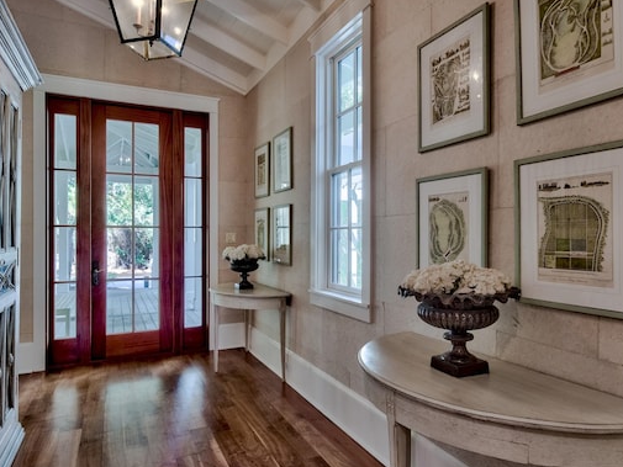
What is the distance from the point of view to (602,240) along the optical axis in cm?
133

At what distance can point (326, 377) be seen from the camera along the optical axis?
2.95 metres

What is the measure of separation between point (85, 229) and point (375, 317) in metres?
3.00

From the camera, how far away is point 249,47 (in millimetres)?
4062

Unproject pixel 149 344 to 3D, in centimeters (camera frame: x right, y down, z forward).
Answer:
(-166, 114, 424)

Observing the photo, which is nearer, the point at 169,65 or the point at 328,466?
the point at 328,466

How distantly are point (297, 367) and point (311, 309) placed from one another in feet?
1.69

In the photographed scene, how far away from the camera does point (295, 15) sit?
3.43 metres

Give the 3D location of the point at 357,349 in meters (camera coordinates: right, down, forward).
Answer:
(0.29, 0.73, 2.63)

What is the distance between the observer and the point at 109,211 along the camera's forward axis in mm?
4063

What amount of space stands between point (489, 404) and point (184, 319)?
12.1ft

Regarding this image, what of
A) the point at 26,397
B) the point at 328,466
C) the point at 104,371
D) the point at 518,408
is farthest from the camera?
the point at 104,371

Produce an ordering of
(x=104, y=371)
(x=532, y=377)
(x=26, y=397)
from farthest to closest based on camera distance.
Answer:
(x=104, y=371) > (x=26, y=397) > (x=532, y=377)

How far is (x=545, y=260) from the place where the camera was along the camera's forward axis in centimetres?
150

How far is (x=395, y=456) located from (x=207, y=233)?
3356mm

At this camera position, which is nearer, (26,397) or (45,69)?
(26,397)

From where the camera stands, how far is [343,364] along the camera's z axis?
2.76m

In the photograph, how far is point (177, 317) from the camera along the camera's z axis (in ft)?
14.3

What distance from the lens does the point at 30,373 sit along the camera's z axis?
145 inches

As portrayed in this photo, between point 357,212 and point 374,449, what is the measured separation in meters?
1.44

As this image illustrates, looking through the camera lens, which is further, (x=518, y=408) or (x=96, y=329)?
(x=96, y=329)

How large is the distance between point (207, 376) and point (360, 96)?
8.75ft

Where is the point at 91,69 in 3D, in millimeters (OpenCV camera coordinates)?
(-2116, -1582, 3969)
